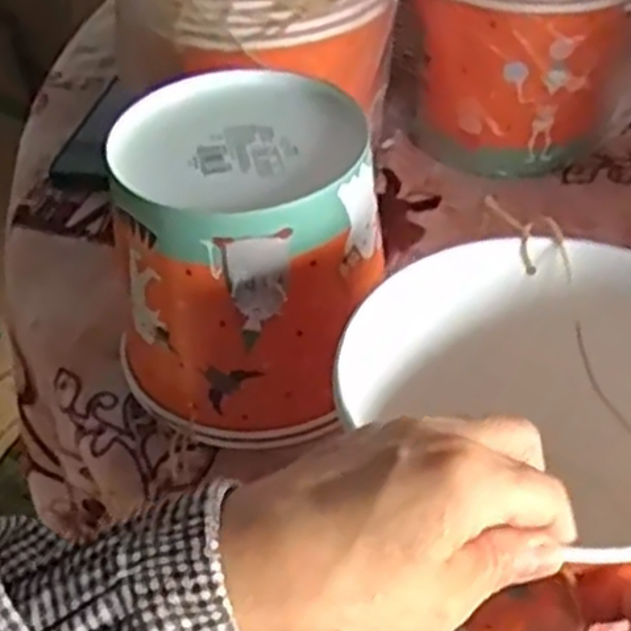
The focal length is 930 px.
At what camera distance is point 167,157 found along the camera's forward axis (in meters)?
0.469

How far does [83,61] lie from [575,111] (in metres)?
0.448

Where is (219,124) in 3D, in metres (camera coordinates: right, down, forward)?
(-0.050, -0.098, 0.494)

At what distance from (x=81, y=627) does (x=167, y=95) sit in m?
0.323

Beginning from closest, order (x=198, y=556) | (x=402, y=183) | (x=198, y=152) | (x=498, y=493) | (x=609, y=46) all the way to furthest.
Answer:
(x=198, y=556) → (x=498, y=493) → (x=198, y=152) → (x=609, y=46) → (x=402, y=183)

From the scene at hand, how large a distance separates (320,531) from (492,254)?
0.199m

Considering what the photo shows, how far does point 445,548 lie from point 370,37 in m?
0.425

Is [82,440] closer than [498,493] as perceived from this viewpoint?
No

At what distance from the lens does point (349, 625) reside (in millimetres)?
244

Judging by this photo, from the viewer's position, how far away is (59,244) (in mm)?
621

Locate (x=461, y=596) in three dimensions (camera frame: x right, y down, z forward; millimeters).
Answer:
(42, 80, 258)

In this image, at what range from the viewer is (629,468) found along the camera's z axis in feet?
1.308

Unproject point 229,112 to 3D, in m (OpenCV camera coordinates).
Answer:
(-0.045, -0.105, 0.499)

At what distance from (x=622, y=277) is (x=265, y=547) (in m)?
0.231

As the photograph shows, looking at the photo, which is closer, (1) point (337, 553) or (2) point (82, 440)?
(1) point (337, 553)

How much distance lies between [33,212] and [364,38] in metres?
0.269

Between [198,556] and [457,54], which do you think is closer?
[198,556]

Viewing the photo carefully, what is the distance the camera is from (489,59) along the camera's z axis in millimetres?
629

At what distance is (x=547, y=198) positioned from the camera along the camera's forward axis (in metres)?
0.668

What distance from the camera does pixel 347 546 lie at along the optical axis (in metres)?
0.245

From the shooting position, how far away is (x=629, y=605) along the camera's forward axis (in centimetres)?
29.6

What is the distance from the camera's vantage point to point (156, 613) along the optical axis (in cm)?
23.8

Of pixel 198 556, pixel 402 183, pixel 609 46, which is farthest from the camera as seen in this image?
pixel 402 183
